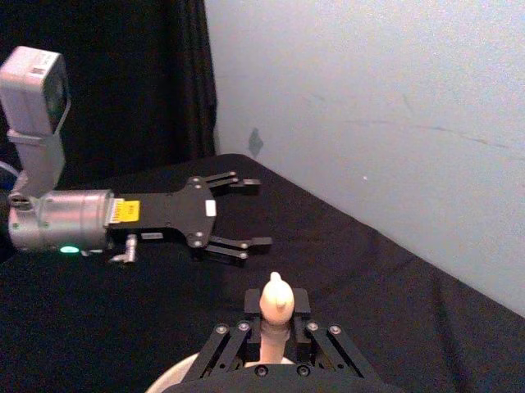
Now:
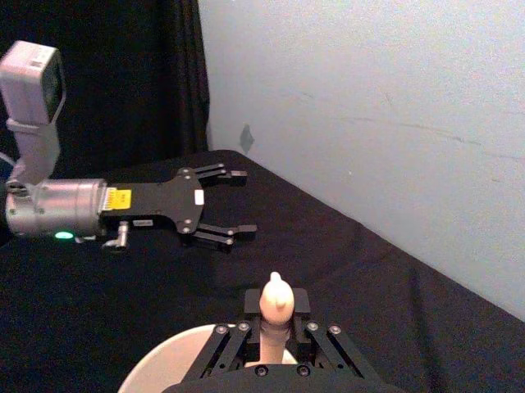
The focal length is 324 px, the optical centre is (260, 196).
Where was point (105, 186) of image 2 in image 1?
[112, 197]
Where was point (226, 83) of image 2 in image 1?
[234, 87]
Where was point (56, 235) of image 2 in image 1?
[61, 249]
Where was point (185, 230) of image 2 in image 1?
[197, 244]
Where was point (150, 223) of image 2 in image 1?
[159, 236]
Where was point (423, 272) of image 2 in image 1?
[445, 282]
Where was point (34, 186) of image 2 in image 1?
[37, 199]
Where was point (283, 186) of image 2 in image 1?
[294, 191]
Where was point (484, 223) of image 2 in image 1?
[512, 230]
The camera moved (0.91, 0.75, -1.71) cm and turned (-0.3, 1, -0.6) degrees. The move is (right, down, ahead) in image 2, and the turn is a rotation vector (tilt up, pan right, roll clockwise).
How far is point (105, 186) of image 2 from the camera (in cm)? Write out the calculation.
Same point in image 1: (112, 197)
Lens distortion: small
Corrected for the turn = (112, 197) rotated by (0.3, -1, 0.6) degrees = (105, 194)
Disparity in y = 194 - 186 = 8 px, too small to triangulate
Estimated depth ≈ 32.1 cm
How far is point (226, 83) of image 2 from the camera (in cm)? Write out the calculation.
Same point in image 1: (234, 87)
Lens distortion: small
Corrected for the turn = (234, 87) rotated by (0.3, -1, 0.6) degrees = (229, 85)
Disparity in x = 229 - 226 = 3 px, too small to triangulate
Estimated depth ≈ 80.2 cm
